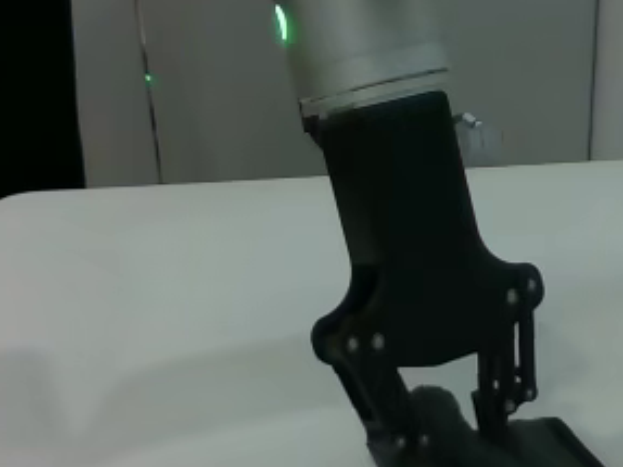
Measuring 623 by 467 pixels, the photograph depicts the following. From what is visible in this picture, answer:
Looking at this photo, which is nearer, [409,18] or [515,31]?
[409,18]

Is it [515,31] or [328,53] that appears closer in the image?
[328,53]

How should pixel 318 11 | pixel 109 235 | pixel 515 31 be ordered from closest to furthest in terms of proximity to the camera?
1. pixel 318 11
2. pixel 109 235
3. pixel 515 31

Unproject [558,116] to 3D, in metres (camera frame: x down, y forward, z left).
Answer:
(-0.187, 2.069, -0.391)

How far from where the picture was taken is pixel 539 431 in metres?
0.512

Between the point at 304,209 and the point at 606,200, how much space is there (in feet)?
0.567

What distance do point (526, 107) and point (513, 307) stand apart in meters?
1.641

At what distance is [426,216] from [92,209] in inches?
14.09

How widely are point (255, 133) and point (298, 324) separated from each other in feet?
4.766

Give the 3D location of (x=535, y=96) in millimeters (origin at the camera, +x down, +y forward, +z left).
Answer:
(-215, 2053, -350)

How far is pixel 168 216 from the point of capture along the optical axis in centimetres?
74.9

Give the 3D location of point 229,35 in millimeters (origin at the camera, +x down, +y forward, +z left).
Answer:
(-293, 1998, 121)

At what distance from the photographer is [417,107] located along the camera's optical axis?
429 millimetres

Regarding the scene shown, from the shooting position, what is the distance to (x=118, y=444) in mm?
551

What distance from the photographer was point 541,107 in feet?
6.764

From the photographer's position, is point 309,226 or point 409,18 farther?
point 309,226

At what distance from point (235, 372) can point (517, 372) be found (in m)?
0.161

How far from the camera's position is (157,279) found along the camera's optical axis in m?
0.682

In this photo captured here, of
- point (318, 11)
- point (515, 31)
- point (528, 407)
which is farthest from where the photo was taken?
point (515, 31)

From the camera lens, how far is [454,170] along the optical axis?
0.439 m

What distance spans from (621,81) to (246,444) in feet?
4.815

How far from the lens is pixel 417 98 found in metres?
0.429

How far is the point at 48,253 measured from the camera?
2.332 feet
